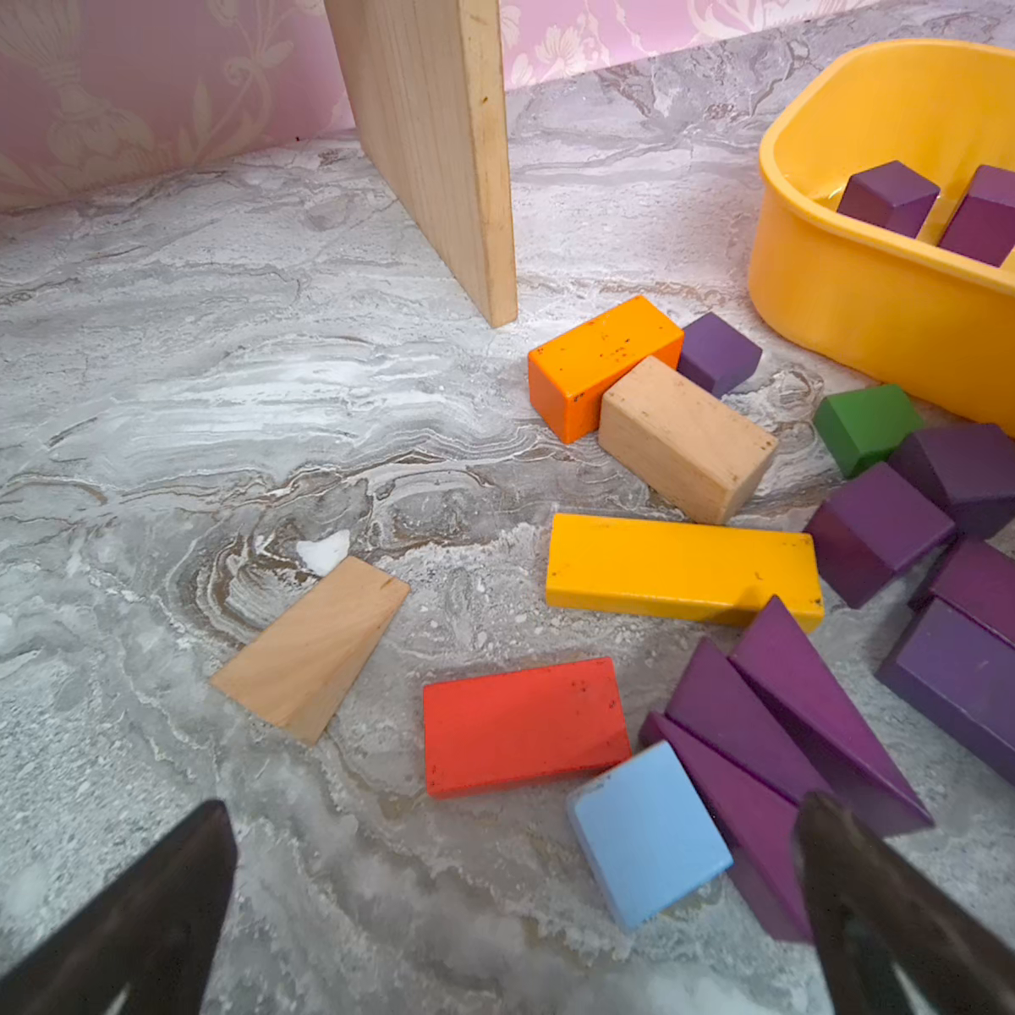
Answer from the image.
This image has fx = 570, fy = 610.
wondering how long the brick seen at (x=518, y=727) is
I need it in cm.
6.0
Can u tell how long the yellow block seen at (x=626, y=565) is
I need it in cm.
8.9
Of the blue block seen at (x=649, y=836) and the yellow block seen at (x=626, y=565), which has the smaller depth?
blue block
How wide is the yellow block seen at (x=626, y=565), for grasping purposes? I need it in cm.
3.1
